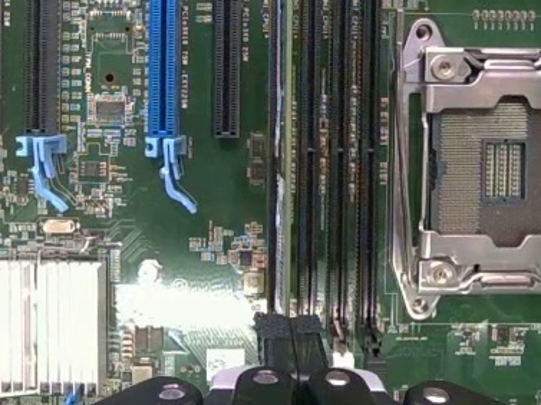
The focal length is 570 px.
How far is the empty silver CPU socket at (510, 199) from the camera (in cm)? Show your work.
Physical size: about 8.3 cm
Opposite edges: (510, 49), (510, 292)
Size in the image = 292 - 49 = 243 px
Depth = focal length * physical size / size in the image = 570 * 8.3 / 243 = 19.5 cm
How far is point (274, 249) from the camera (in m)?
0.192
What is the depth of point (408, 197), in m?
0.193
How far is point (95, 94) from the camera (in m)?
0.192
